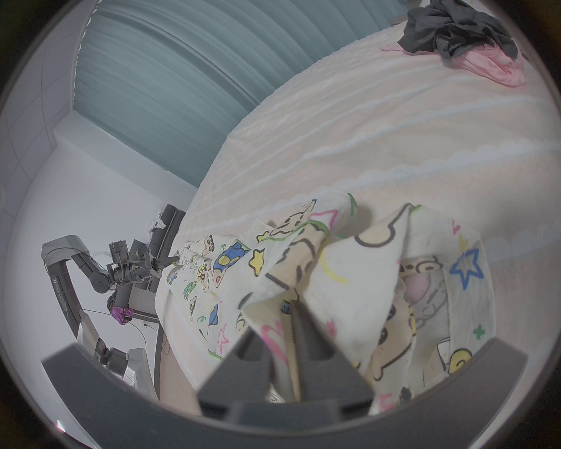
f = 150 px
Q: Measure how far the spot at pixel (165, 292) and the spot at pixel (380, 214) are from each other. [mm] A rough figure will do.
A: 688
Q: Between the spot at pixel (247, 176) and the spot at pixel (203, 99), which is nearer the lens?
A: spot at pixel (247, 176)
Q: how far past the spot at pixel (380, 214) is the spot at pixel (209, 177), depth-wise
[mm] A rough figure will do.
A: 654
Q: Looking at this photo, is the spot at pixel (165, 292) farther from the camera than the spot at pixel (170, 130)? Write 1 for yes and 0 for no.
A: 0
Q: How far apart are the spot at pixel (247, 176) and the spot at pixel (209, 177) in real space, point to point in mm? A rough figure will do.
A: 528
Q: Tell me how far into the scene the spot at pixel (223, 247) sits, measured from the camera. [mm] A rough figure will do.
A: 239
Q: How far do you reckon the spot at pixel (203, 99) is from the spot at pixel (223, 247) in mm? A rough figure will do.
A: 1623
